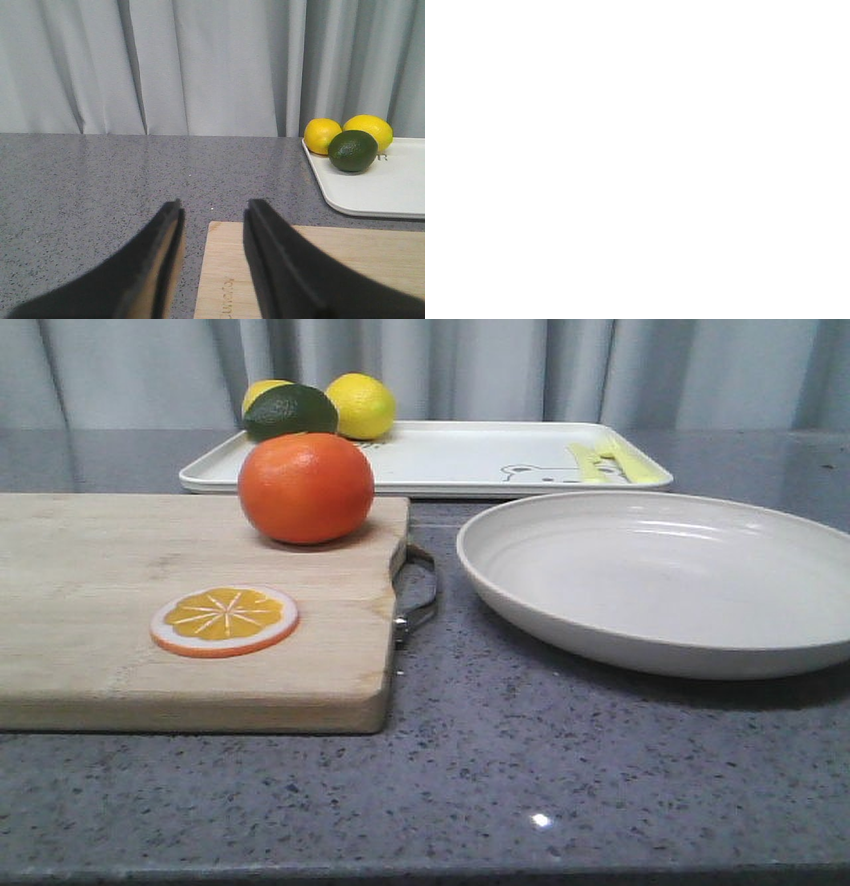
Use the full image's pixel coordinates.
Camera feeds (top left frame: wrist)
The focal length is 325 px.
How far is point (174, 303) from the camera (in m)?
0.298
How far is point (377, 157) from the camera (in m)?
0.579
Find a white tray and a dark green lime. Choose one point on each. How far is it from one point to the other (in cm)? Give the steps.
White tray: pixel (385, 186), depth ≈ 48.2 cm
Dark green lime: pixel (352, 150), depth ≈ 49.4 cm
Offset in the image plane ≈ 6.9 cm
Depth offset = 49.4 − 48.2 = 1.2 cm
Total distance = √(offset in the image plane² + depth offset²) = √(6.9² + 1.2²) = 7.0 cm
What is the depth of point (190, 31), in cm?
62.3
